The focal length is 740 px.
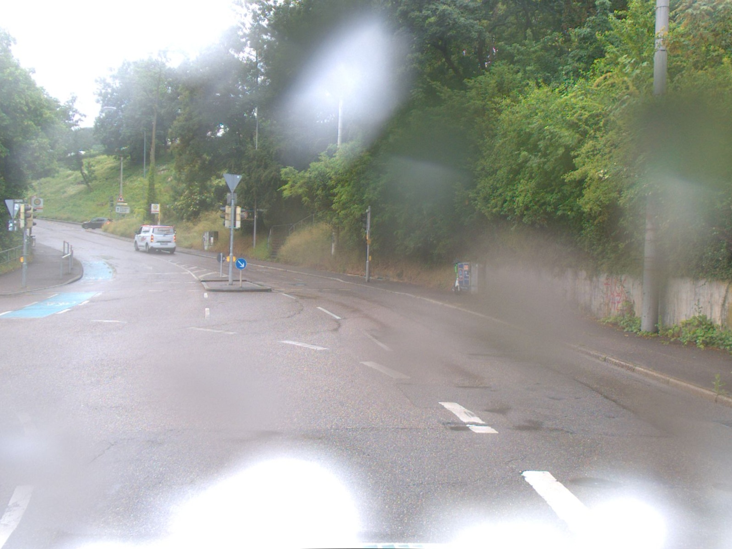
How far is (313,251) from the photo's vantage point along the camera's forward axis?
1731 inches

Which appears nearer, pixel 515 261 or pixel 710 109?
pixel 710 109

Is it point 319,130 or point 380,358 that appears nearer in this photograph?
point 380,358

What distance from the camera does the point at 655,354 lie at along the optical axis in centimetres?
1211

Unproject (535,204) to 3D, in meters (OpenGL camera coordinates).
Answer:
(4.54, 1.78, -19.88)

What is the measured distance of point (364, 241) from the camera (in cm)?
3749

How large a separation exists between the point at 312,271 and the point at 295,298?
1523 centimetres

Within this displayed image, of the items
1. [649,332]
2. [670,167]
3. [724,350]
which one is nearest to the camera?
[724,350]

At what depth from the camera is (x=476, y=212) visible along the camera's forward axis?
24147 mm

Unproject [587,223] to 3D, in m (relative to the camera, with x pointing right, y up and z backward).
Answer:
(5.55, 1.21, -18.54)

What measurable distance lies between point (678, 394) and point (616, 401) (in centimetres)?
104

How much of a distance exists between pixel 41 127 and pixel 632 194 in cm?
3206

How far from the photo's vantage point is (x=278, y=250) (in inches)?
1853

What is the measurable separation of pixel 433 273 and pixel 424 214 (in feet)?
11.6

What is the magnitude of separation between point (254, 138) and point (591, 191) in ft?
137

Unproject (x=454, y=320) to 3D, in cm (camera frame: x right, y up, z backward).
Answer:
(222, -109, -1863)

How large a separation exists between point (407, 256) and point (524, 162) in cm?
1519

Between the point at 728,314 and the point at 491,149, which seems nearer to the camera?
the point at 728,314

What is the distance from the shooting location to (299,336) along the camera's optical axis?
14.8 metres

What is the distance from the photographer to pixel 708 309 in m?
13.9

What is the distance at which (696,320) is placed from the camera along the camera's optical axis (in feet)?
46.2

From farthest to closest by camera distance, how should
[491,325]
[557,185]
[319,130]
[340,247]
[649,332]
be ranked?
[319,130] → [340,247] → [557,185] → [491,325] → [649,332]

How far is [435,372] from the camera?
416 inches
